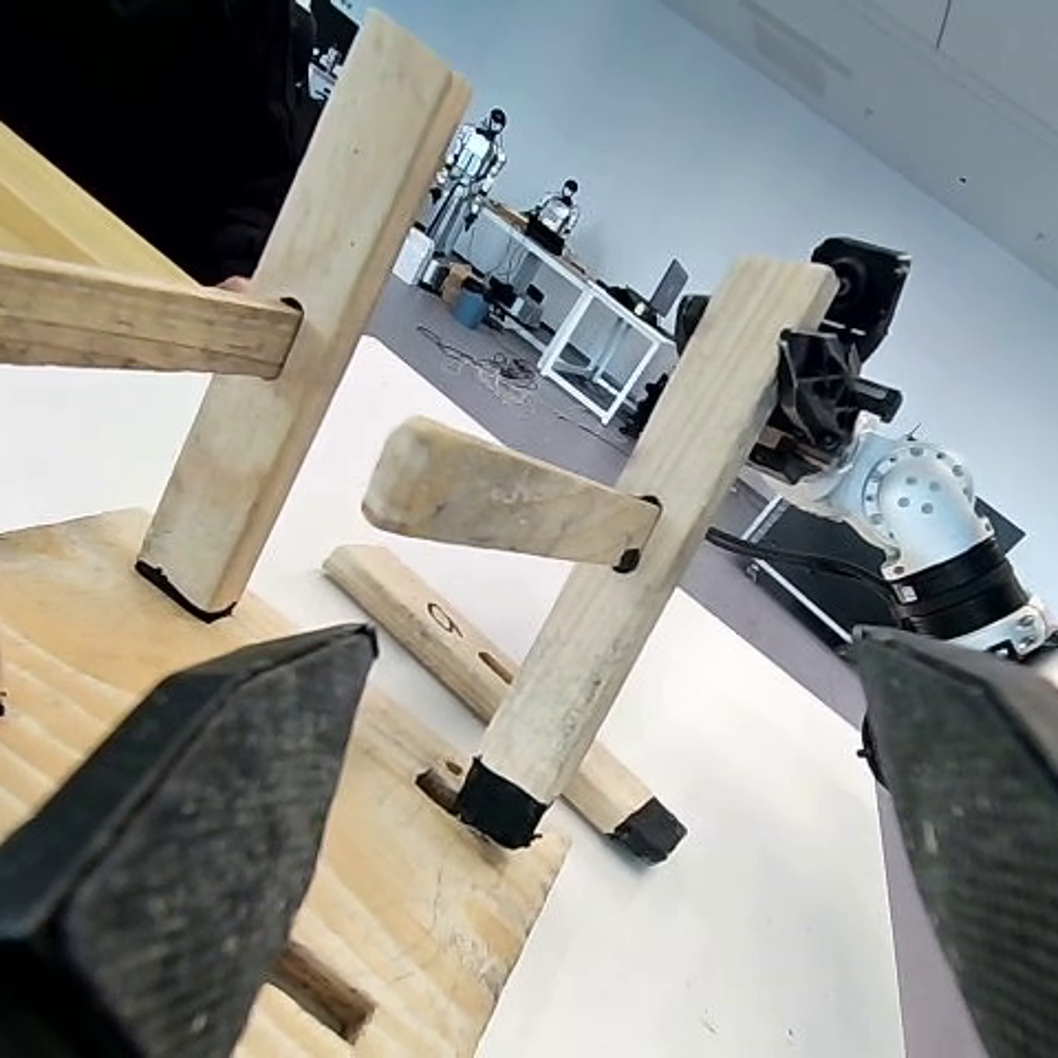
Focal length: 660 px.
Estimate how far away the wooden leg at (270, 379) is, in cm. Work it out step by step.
True span ≈ 20.7 cm
Opposite edges: (172, 594), (423, 46)
Span in pixels = √((423 - 172)² + (594 - 46)²) = 603 px
Distance from the camera = focal length · true span / span in pixels = 660 · 20.7 / 603 = 22.7 cm
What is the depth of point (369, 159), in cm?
20.3
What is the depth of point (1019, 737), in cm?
6.2
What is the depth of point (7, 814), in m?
0.173
